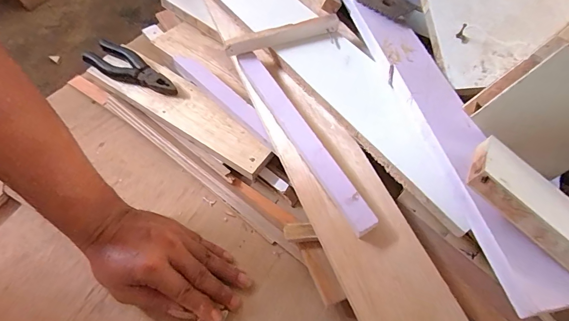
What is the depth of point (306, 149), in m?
0.37
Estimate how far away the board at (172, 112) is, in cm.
47.5
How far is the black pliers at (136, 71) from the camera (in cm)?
48.9
